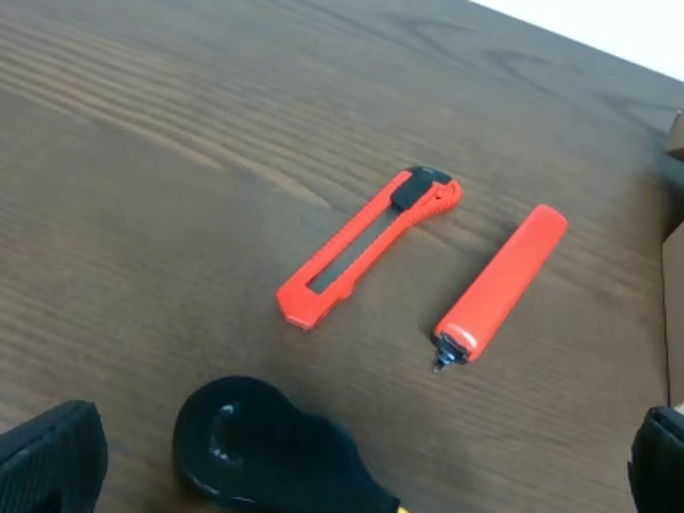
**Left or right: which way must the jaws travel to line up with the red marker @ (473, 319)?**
Right

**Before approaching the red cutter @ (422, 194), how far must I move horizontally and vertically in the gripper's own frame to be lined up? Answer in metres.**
Right: 0.032 metres, down: 0.051 metres

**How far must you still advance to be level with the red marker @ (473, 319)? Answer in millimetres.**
Approx. 142 millimetres

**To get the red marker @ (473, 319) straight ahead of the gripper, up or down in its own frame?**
Down

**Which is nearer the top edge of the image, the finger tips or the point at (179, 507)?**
The finger tips

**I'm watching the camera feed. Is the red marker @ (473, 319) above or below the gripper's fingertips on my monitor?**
Above

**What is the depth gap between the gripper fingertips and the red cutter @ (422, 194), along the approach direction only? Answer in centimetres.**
Approx. 23.1 centimetres

